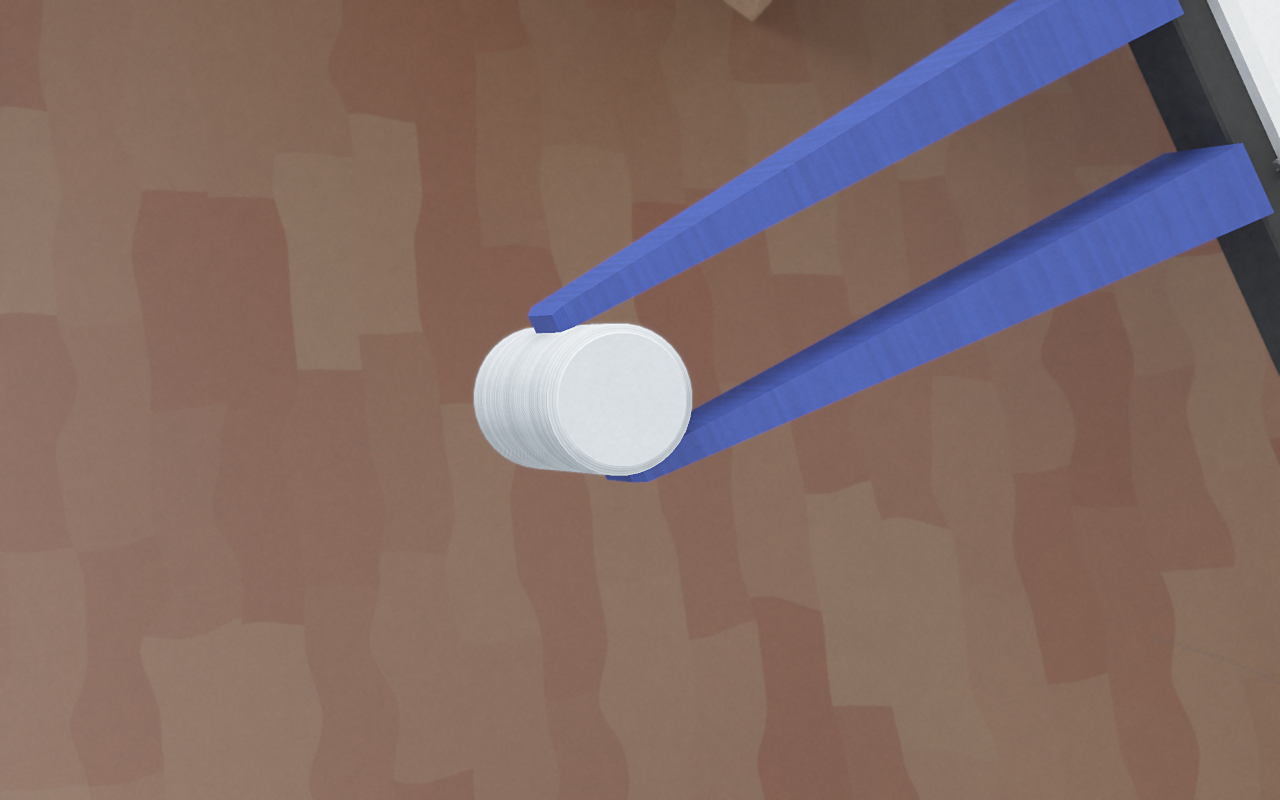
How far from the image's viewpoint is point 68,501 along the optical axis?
660 millimetres

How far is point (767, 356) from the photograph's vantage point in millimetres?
696

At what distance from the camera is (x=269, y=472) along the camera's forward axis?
0.669 metres

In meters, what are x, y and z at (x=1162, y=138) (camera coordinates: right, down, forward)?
(0.103, -0.052, 0.732)

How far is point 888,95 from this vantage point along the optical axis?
50.6 cm

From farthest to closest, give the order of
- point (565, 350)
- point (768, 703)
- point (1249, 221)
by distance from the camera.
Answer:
point (768, 703), point (1249, 221), point (565, 350)

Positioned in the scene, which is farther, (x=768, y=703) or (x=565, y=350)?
(x=768, y=703)

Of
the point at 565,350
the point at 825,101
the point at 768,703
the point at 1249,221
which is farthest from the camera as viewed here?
the point at 825,101

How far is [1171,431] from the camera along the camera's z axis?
2.305ft

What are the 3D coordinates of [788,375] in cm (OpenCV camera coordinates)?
(2.0, -0.3, 49.9)

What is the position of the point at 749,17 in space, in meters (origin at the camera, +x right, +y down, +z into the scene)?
(0.022, -0.075, 0.729)

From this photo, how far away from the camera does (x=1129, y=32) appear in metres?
0.506

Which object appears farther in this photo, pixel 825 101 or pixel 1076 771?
pixel 825 101

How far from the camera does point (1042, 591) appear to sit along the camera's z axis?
2.241 ft

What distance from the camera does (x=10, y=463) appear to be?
0.662 meters

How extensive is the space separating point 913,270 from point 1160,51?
193 millimetres

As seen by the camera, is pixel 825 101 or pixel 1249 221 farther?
pixel 825 101

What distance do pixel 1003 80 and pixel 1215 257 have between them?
0.230m

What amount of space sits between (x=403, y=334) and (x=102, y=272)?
56 millimetres

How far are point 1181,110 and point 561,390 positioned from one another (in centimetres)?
10.7

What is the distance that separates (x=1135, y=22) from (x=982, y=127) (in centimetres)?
22.1

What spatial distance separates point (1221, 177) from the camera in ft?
1.672

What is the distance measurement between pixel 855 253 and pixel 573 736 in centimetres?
11.6
